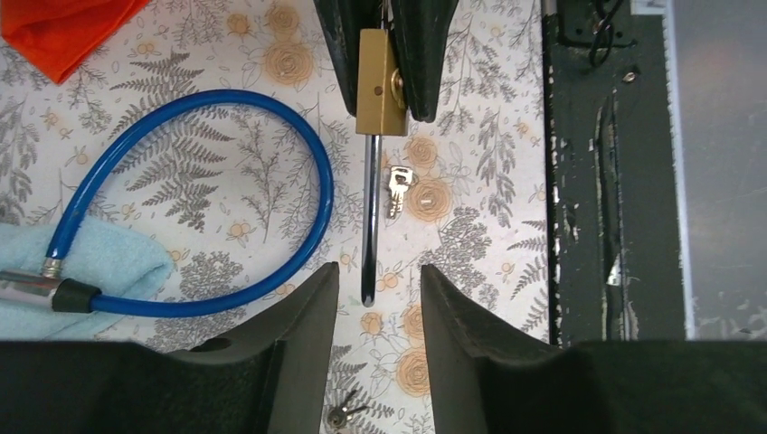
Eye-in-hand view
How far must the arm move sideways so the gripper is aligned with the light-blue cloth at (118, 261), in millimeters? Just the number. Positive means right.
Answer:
-202
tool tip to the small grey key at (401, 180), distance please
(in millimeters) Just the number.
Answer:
192
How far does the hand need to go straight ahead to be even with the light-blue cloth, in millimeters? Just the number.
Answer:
84
